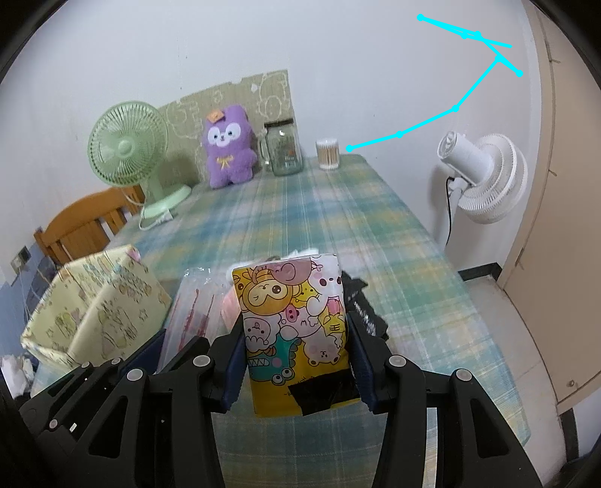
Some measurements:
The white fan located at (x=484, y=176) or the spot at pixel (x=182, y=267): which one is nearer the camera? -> The spot at pixel (x=182, y=267)
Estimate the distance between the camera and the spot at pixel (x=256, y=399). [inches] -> 3.5 inches
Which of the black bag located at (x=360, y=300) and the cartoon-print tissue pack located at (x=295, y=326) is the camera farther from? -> The black bag
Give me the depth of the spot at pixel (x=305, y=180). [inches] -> 19.8 inches
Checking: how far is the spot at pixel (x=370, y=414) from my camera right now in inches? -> 5.7 inches
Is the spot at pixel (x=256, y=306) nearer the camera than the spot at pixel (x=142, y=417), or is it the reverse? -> The spot at pixel (x=142, y=417)
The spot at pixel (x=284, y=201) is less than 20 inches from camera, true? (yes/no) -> Yes
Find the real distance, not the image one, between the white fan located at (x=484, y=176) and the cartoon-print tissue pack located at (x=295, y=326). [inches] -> 26.4 inches
